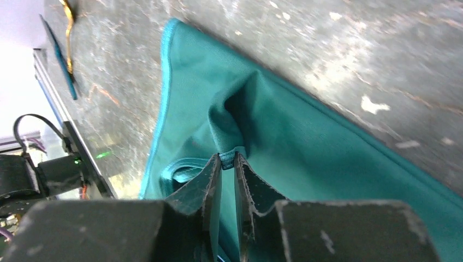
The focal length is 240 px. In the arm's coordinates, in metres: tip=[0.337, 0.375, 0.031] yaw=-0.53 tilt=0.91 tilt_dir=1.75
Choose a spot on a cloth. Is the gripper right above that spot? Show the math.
Cloth: pixel (233, 109)
Where the gripper would land: (228, 158)
Error right in the image ~ -0.009 m, ignoring height (the point only appears right of the landing spot because of the viewpoint)
Error up in the image ~ 0.029 m
Image right, in the arm's axes = (cos(yaw), sin(yaw)) = (cos(-0.53), sin(-0.53)) = (0.863, -0.506)
Image up, in the arm's axes = (-sin(yaw), cos(yaw)) = (0.506, 0.863)
Move = error right * image right + error up * image up = -0.009 * (0.863, -0.506) + 0.029 * (0.506, 0.863) = (0.007, 0.030) m
New position = tip + move = (0.337, 0.375) + (0.007, 0.030) = (0.344, 0.405) m
Length of the move = sqrt(0.007**2 + 0.030**2) = 0.031 m
Lined up (within 0.02 m)? 0.031 >= 0.02, so no
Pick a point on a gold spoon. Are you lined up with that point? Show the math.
Gold spoon: pixel (68, 33)
Where the gripper would land: (228, 158)
Error right in the image ~ -0.326 m
Error up in the image ~ 0.111 m
Image right, in the arm's axes = (cos(yaw), sin(yaw)) = (cos(-0.53), sin(-0.53)) = (0.863, -0.506)
Image up, in the arm's axes = (-sin(yaw), cos(yaw)) = (0.506, 0.863)
Move = error right * image right + error up * image up = -0.326 * (0.863, -0.506) + 0.111 * (0.506, 0.863) = (-0.225, 0.261) m
New position = tip + move = (0.337, 0.375) + (-0.225, 0.261) = (0.112, 0.636) m
Length of the move = sqrt((-0.225)**2 + 0.261**2) = 0.345 m
Lined up (within 0.02 m)? 0.345 >= 0.02, so no
